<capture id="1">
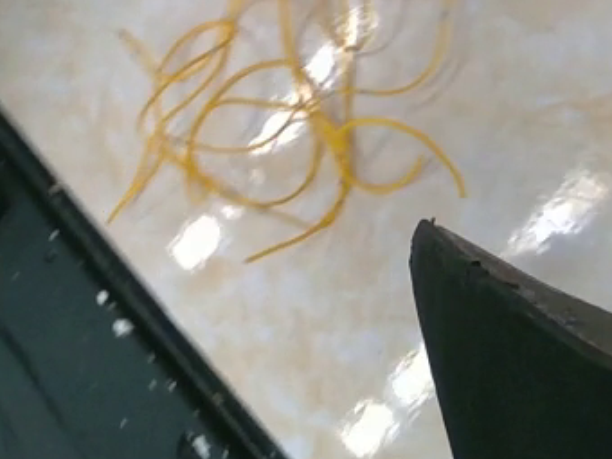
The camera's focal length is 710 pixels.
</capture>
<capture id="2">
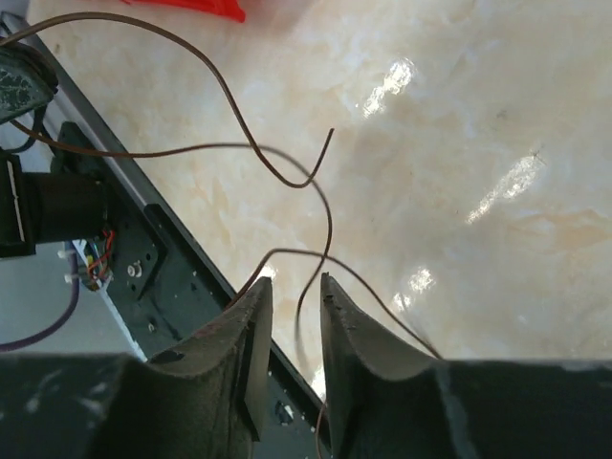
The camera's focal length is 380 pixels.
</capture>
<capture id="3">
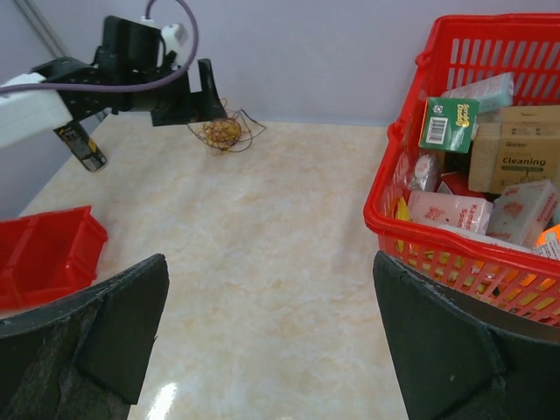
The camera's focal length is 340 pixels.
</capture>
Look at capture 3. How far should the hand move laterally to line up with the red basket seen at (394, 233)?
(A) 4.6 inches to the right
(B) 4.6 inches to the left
(A)
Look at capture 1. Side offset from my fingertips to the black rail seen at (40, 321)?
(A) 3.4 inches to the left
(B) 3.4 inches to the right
(A)
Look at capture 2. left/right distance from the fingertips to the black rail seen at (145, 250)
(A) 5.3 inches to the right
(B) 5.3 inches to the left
(B)
